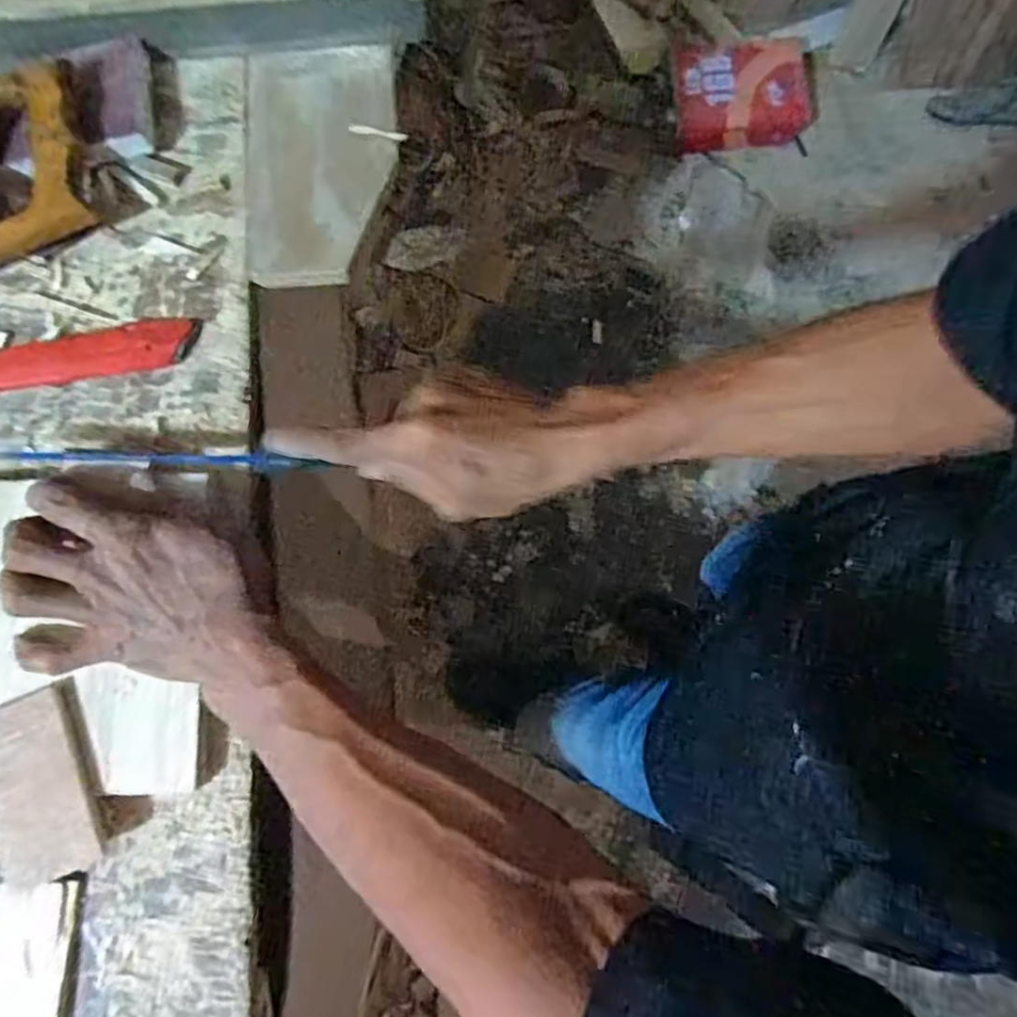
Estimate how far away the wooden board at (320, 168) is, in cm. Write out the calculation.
Edges: (320, 49), (320, 286)
Real span: about 15.8 cm
Span in the image = 286 - 49 = 237 px
Focal length: about 720 px
Depth = focal length * real span / span in the image = 720 * 15.8 / 237 = 48.0 cm
